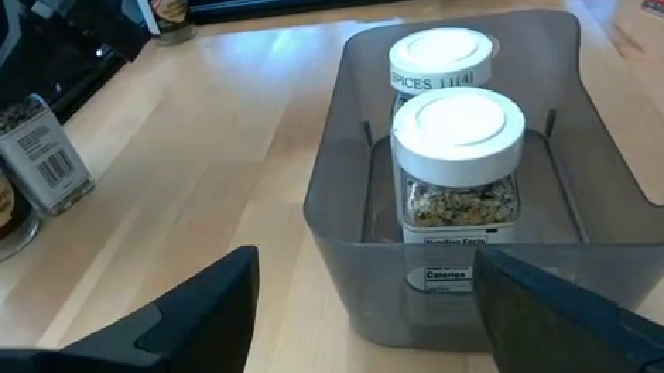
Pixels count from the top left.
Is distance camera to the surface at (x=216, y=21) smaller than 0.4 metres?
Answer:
No.
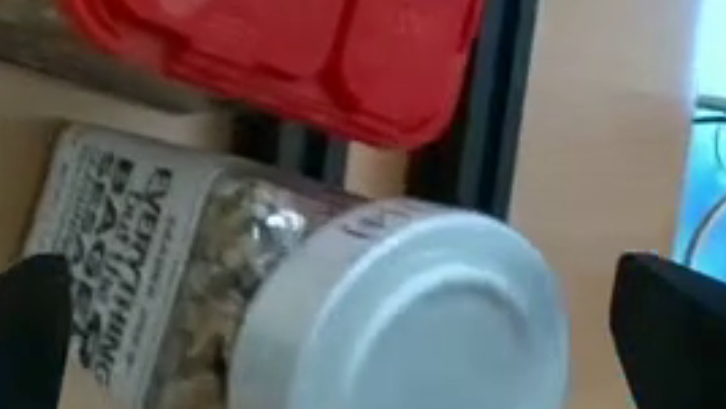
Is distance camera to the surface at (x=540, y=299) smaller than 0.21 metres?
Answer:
Yes.
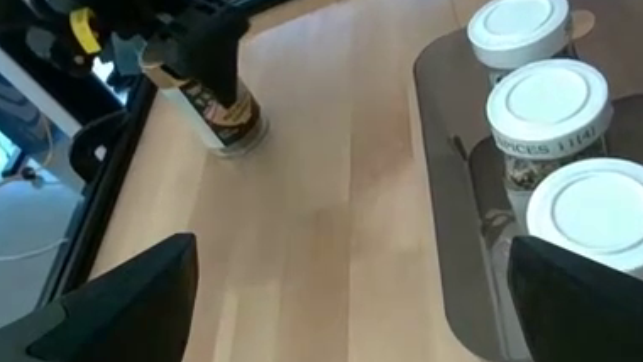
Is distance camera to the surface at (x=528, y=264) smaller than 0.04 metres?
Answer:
No.
